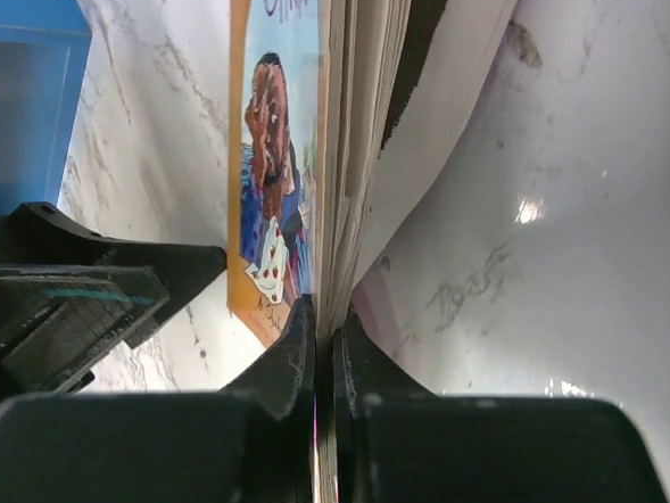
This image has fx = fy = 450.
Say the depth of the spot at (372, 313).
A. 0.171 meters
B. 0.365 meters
A
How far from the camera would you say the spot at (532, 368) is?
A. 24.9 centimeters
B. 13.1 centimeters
B
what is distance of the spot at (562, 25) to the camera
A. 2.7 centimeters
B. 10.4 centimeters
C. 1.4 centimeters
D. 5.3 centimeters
B
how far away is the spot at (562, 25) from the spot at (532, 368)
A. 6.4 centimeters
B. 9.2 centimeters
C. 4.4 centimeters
B
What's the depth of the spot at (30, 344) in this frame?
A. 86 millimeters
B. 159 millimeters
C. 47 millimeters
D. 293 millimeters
B
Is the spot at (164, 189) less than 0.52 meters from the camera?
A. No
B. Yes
B
